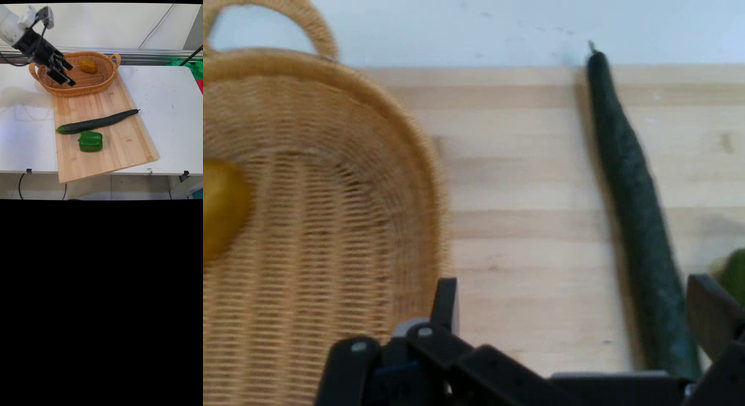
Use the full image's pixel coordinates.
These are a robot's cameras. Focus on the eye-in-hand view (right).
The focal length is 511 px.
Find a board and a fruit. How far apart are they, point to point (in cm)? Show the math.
Board: at (525, 211), depth ≈ 42.5 cm
Fruit: at (220, 211), depth ≈ 35.4 cm
Offset in the image plane ≈ 21.6 cm
Depth offset = 42.5 − 35.4 = 7.1 cm
Total distance = √(offset in the image plane² + depth offset²) = √(21.6² + 7.1²) = 22.7 cm
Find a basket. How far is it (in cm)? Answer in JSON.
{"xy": [331, 253], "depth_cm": 39.1}
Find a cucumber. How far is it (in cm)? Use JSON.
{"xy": [636, 219], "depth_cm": 39.5}
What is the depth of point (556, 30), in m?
0.500
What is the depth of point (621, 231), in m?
0.412
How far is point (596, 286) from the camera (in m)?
0.403
